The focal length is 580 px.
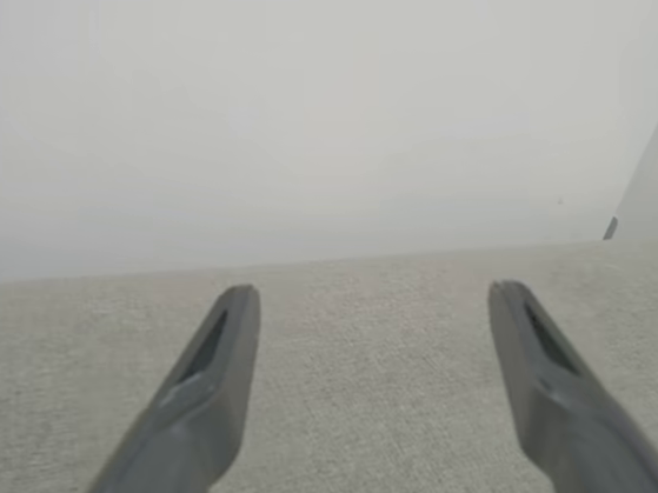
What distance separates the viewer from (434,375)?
25.5 centimetres

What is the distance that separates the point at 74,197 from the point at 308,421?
0.270 m

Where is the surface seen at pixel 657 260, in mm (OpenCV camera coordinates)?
(217, 10, 366)

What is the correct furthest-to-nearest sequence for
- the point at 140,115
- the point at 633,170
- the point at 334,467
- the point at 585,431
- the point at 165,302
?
1. the point at 633,170
2. the point at 140,115
3. the point at 165,302
4. the point at 334,467
5. the point at 585,431

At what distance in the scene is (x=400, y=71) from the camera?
1.523 feet

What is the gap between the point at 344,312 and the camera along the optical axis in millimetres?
288

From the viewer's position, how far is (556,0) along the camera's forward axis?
19.21 inches

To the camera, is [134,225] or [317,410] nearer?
[317,410]

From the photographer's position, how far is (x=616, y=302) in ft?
1.037

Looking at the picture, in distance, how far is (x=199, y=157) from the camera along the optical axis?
436mm

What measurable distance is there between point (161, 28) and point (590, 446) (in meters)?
0.376

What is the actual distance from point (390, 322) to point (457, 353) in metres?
0.036

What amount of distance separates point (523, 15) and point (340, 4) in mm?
176

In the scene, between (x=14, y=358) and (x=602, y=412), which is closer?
(x=602, y=412)

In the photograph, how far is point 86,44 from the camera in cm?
36.4

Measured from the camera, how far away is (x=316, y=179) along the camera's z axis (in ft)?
1.601

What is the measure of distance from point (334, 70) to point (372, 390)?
277 mm

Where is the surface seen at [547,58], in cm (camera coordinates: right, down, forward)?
(20.5, -17.7, 51.8)

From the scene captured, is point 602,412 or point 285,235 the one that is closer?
point 602,412

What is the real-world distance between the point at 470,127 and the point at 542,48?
98 millimetres

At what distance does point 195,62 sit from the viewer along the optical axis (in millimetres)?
397

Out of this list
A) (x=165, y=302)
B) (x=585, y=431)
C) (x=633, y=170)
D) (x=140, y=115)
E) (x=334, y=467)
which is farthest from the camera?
(x=633, y=170)

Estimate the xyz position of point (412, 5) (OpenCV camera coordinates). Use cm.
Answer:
(6.5, -18.8, 43.6)
